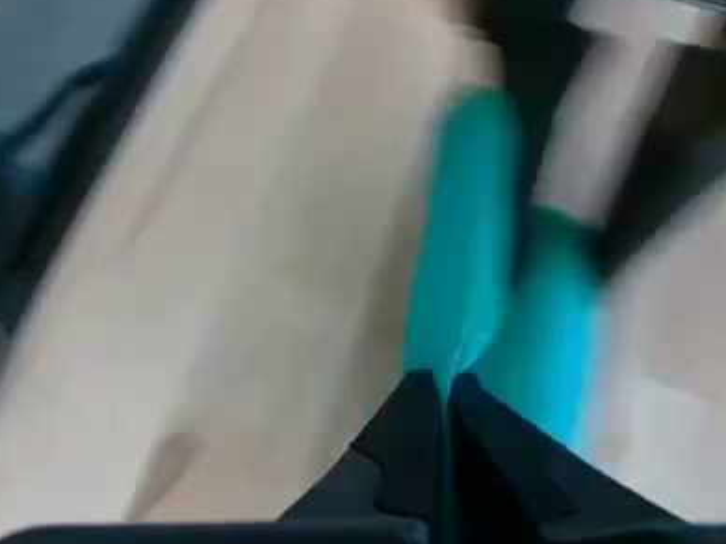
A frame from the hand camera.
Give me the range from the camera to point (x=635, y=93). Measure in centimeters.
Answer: 22.6 cm
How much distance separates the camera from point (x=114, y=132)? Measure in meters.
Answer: 0.208 m
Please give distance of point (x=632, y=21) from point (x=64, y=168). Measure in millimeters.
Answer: 220 mm
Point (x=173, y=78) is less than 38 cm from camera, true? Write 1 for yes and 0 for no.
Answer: 1
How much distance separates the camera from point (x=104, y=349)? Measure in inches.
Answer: 7.1 in
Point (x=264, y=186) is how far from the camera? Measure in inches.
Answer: 8.0 in
